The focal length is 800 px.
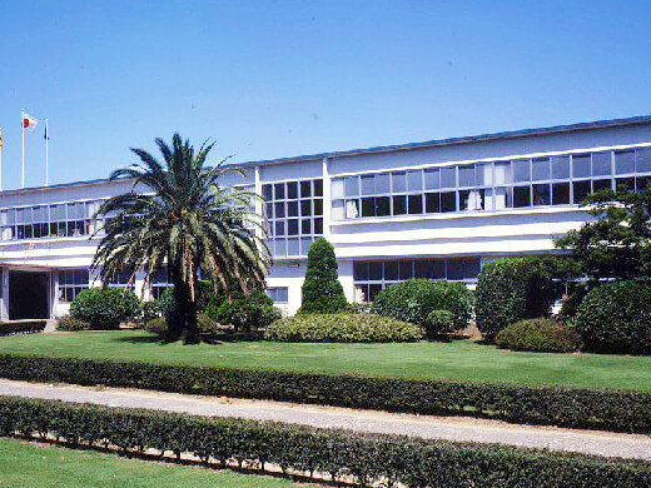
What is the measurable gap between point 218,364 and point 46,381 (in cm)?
494

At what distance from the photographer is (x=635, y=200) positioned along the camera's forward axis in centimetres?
2653

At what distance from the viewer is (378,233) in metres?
38.6

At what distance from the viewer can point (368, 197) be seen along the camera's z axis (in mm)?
39319

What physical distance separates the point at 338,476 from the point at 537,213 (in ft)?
81.2

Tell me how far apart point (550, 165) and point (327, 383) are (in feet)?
64.0

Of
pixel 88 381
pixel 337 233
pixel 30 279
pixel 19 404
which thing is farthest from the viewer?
pixel 30 279

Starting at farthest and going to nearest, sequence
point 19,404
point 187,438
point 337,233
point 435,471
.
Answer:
1. point 337,233
2. point 19,404
3. point 187,438
4. point 435,471

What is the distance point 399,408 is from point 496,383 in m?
2.33

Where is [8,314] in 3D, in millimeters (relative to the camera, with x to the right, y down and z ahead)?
(-19001, 4221, 48007)

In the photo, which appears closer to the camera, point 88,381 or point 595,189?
point 88,381

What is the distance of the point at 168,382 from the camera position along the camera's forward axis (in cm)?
2091

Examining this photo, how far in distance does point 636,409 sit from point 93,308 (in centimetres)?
3183

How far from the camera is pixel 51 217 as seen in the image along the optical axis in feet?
170

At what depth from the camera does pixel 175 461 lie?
1300cm

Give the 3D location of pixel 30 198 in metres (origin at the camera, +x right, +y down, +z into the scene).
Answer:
(-19.65, -3.05, 53.11)

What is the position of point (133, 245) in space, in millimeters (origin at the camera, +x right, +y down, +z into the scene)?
(-7467, 66, 31054)

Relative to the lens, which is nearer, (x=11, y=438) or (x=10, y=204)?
(x=11, y=438)

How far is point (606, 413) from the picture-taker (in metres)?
15.1

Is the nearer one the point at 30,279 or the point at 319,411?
the point at 319,411

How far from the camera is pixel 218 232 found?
3143 centimetres

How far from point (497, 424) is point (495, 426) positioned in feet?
0.46

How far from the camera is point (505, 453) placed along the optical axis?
33.3 ft
